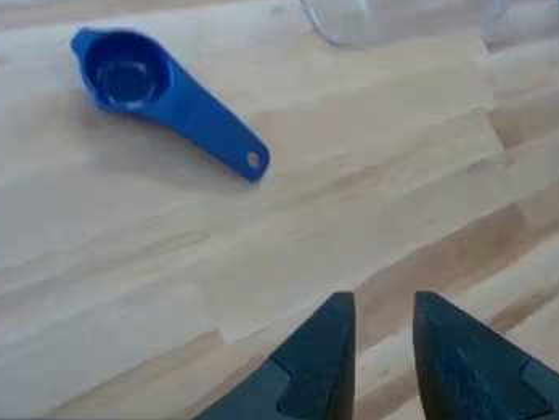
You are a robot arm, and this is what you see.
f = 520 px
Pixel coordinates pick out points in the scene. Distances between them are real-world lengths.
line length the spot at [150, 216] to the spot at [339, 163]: 14.0 centimeters.
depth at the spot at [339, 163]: 38.2 centimeters.
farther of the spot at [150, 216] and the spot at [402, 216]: The spot at [402, 216].
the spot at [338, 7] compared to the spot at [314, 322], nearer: The spot at [314, 322].
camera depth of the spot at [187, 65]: 36.6 centimeters.
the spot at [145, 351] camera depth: 29.7 centimeters.
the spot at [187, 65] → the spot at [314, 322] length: 31.0 centimeters.
